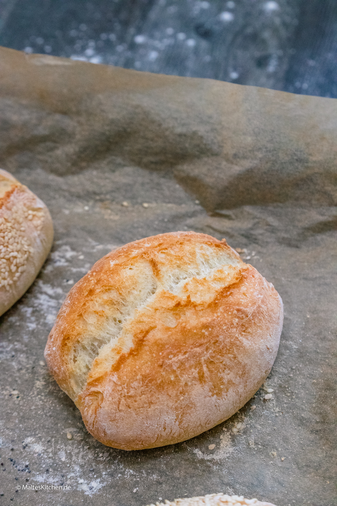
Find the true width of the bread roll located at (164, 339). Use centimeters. 9.3 centimeters.
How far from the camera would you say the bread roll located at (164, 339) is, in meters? 0.210 meters.
